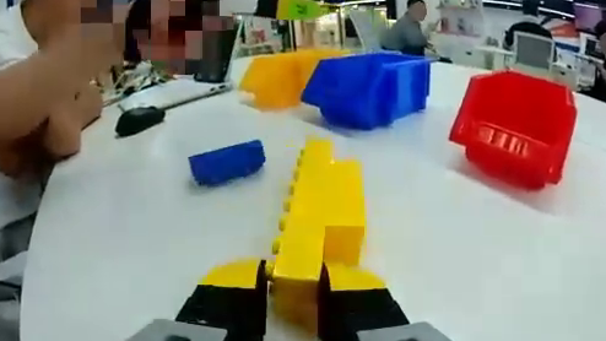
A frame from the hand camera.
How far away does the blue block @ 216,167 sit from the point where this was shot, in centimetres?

21.4

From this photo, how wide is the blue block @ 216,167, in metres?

0.028

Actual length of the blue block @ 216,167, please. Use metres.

0.065

